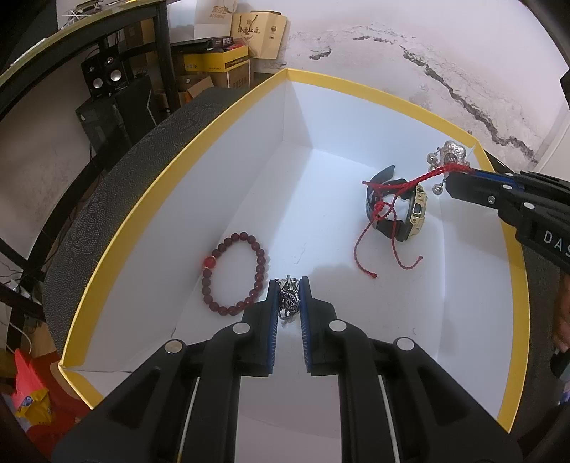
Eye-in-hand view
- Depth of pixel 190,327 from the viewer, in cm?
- Estimated at 14.9 cm.
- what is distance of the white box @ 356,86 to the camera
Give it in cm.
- Roughly 18.5 cm from the viewpoint.
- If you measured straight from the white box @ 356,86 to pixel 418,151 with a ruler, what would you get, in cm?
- Looks like 10.7 cm.
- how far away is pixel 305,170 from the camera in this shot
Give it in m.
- That's 0.248 m.
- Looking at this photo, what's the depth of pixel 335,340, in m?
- About 0.072 m.
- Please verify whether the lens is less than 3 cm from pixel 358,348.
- no
